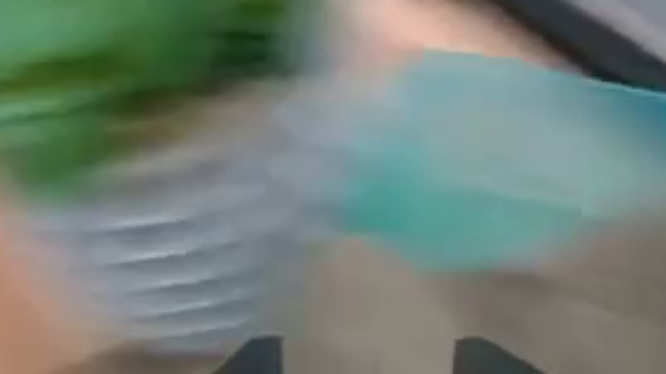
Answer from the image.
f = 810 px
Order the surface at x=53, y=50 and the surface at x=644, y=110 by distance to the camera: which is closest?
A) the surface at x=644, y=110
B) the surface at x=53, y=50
B

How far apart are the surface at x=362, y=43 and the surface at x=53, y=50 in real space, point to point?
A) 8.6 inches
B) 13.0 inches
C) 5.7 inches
A

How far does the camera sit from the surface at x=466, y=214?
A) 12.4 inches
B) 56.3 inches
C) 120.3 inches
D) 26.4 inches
A

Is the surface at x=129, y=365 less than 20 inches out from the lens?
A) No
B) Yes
B

